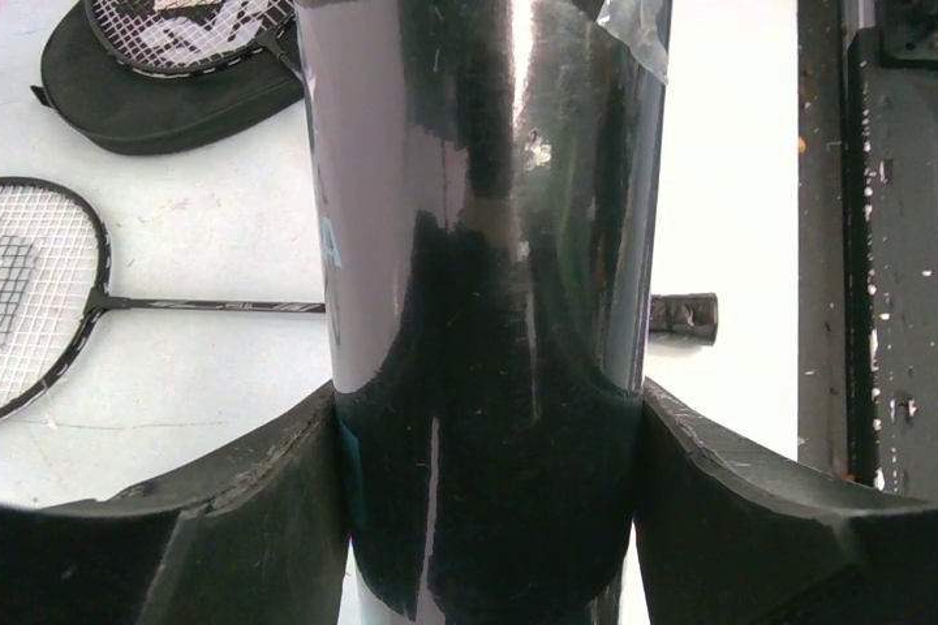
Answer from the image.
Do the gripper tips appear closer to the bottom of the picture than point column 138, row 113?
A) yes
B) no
A) yes
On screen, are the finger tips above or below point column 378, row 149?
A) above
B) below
B) below
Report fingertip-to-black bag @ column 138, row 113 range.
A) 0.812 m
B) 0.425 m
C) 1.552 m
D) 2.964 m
B) 0.425 m
